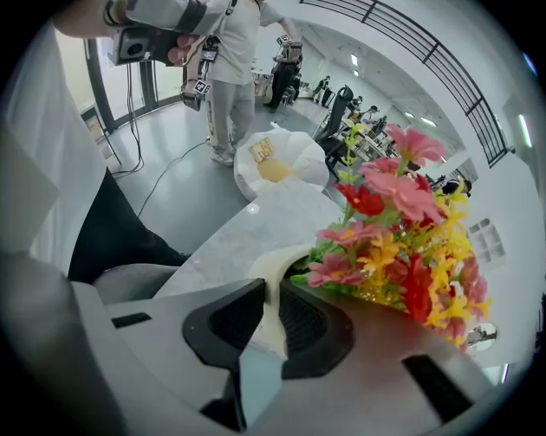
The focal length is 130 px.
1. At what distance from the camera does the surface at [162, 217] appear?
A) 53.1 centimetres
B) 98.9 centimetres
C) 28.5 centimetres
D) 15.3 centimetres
B)
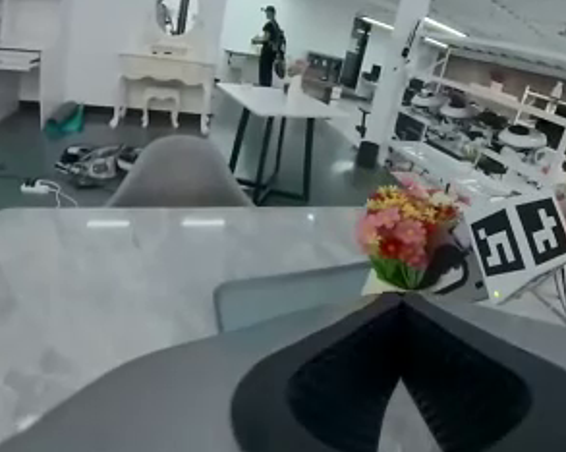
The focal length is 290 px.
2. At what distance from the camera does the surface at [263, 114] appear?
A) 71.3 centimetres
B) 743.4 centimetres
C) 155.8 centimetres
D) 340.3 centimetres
C)
